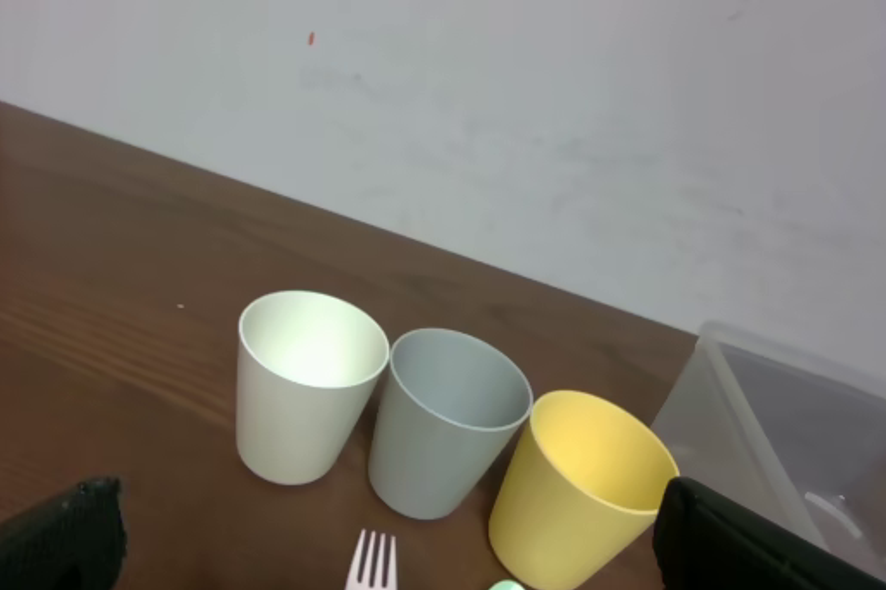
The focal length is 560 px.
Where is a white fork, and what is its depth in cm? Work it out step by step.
Location: (372, 575)
Endpoints: (348, 574), (396, 574)
Span in the image = 396 - 348 = 48 px
Actual span ≈ 2.4 cm
Depth = focal length · actual span / span in the image = 560 · 2.4 / 48 = 28.0 cm
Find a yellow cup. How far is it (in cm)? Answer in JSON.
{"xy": [597, 522], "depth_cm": 24.3}
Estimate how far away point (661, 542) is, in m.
0.09
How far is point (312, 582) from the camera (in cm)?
26.0
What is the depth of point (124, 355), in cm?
35.1
